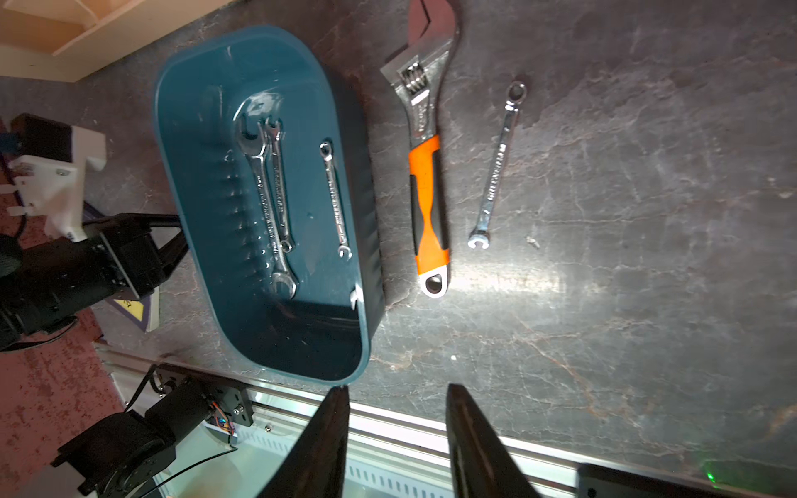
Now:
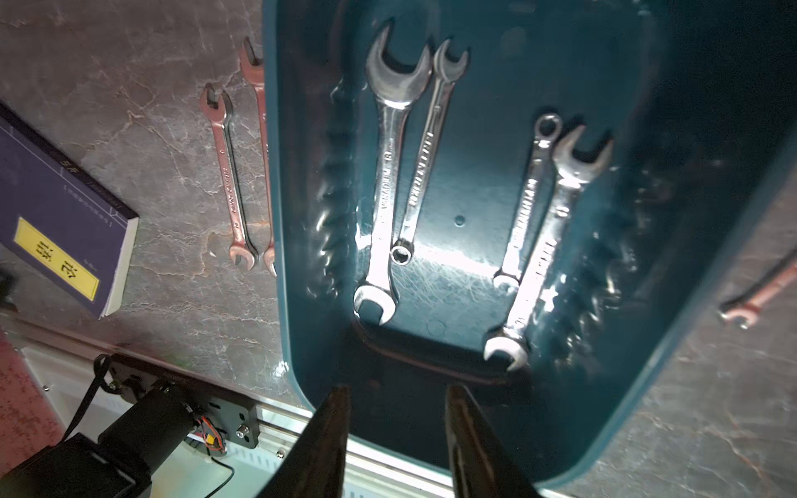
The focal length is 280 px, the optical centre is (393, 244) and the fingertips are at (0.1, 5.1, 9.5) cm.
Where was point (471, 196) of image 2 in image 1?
[309, 199]
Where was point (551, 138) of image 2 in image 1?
[329, 154]
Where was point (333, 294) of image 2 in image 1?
[254, 281]
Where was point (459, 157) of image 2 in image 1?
[295, 178]
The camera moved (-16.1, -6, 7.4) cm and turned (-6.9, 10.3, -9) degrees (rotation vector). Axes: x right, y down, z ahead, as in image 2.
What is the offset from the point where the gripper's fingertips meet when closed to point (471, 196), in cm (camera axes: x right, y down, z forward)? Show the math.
Match in image 1: (309, 199)
Lens distortion: small
Corrected for the turn = (309, 199) rotated by (6.9, -10.3, 9) degrees = (259, 141)
Shift in x = 259 - 471 = -212 px
Pixels from centre = 259 - 393 = -134 px
Depth = (focal length × move right - pixels from centre × move ahead) / shift = (280 × (-16.1) - (-134) × 7.4) / (-212) = (-4508 - (-991.6)) / (-212) = -3516.4 / (-212) = 16.6 cm
Right of the camera = (x - centre x) × depth / focal length = (471 - 393) × 16.6 / 280 = 4.6 cm
Down from the camera = (y - centre y) × depth / focal length = (196 - 244) × 16.6 / 280 = -2.8 cm
Offset = (right, down, depth) - fingertips = (4.6, -2.8, 16.6) - (0.1, 5.1, 9.5) = (4.5, -7.9, 7.1) cm
Is that point where the fingertips would close? no
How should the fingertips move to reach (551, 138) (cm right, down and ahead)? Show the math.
Match in image 1: (329, 154)
Lens distortion: small
Corrected for the turn = (329, 154) rotated by (6.9, -10.3, 9) degrees = (288, 94)
Shift in x = 288 - 551 = -263 px
Pixels from centre = 288 - 393 = -105 px
Depth = (focal length × move right - pixels from centre × move ahead) / shift = (280 × (-16.1) - (-105) × 7.4) / (-263) = (-4508 - (-777)) / (-263) = -3731 / (-263) = 14.2 cm
Right of the camera ≈ 8.0 cm
Down from the camera ≈ -5.0 cm
Offset = (right, down, depth) - fingertips = (8.0, -5.0, 14.2) - (0.1, 5.1, 9.5) = (7.9, -10.1, 4.7) cm
Is that point where the fingertips would close? no
